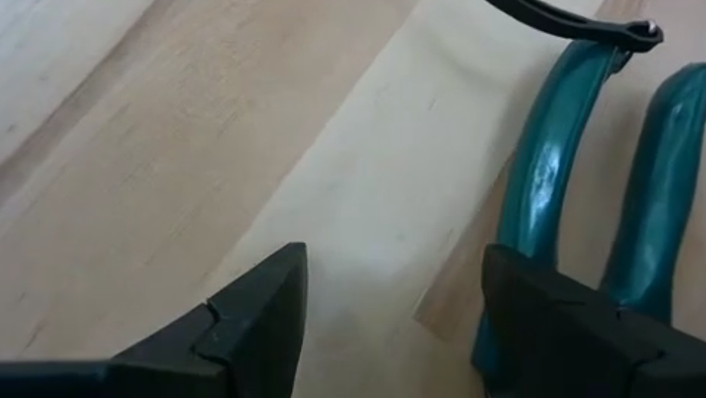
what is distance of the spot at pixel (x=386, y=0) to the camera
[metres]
Roughly 0.125 metres.

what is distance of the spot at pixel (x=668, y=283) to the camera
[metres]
Roughly 0.115 metres.

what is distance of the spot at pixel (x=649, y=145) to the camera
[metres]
Roughly 0.122 metres.

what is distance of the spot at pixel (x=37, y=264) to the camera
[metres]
Roughly 0.102 metres.

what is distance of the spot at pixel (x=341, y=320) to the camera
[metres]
Roughly 0.115 metres.

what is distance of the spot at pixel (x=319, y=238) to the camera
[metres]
Roughly 0.116 metres.

